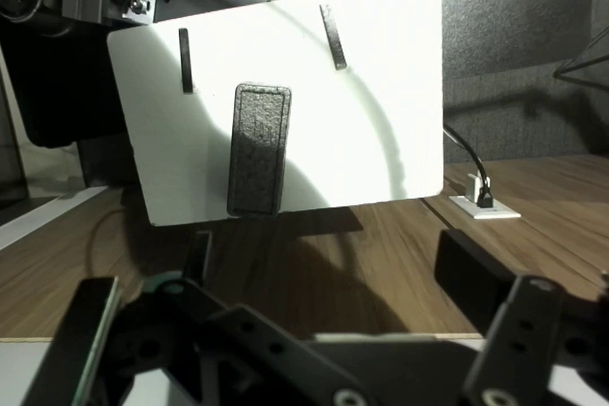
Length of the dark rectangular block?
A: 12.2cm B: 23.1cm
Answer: A
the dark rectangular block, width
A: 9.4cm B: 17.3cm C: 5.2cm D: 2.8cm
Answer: C
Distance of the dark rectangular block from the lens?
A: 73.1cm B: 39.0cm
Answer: B
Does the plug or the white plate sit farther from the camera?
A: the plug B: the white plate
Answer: A
